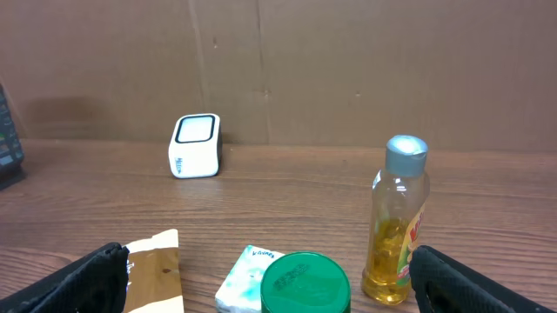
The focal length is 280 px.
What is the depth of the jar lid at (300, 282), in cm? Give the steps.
Physical span ≈ 6.4 cm
Endpoints: (262, 282), (348, 282)
Span in the image = 348 - 262 = 86 px
Distance = focal length · physical span / span in the image = 280 · 6.4 / 86 = 20.8 cm
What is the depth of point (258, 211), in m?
0.428
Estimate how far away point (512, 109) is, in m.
0.517
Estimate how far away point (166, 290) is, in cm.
22.9
